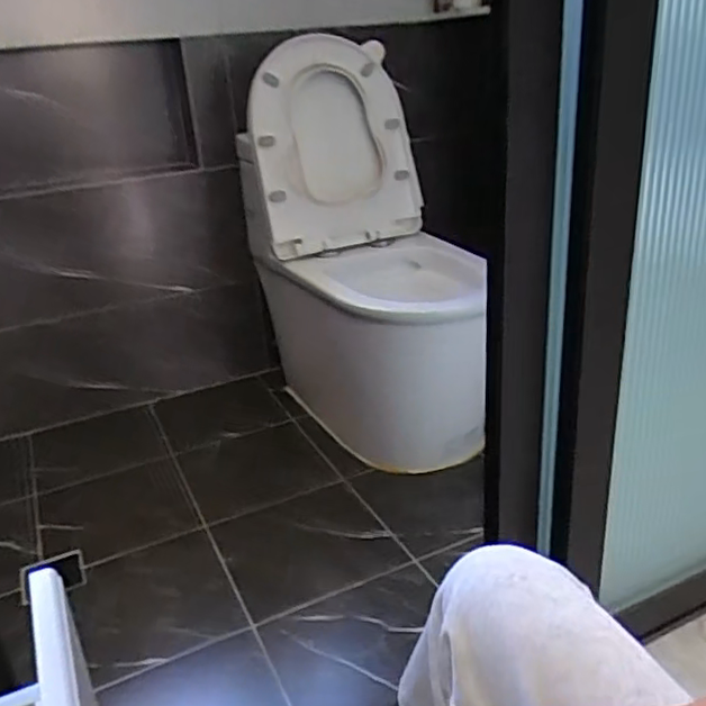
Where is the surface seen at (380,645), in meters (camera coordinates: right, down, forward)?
(0.042, 0.446, 1.043)

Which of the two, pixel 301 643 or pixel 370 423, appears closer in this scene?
pixel 301 643

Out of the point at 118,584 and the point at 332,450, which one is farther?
the point at 332,450

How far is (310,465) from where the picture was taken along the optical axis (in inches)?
65.73

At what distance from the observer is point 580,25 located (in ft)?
2.03

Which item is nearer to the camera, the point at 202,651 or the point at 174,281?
the point at 202,651

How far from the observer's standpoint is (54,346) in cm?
168.8

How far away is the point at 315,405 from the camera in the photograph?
1.63 m

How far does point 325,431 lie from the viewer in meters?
1.62

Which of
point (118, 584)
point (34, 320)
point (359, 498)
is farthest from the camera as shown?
point (34, 320)

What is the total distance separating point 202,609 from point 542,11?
101.4 centimetres

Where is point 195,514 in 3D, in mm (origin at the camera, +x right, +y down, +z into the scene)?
(-338, 345, 1463)

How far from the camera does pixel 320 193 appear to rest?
1.56 meters

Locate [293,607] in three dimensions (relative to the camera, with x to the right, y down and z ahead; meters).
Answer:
(-0.096, 0.413, 1.109)

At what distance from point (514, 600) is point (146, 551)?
968 millimetres

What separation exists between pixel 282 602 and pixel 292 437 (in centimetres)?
55.8

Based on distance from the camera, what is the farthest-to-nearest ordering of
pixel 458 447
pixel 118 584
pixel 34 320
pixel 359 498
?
pixel 34 320, pixel 458 447, pixel 359 498, pixel 118 584

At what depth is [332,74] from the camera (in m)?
1.52

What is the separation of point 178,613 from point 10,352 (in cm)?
86.7

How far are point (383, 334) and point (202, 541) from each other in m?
0.52

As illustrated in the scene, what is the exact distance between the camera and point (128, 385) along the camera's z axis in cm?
182.0

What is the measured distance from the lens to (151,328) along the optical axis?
1.73 m

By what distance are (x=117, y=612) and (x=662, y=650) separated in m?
0.85
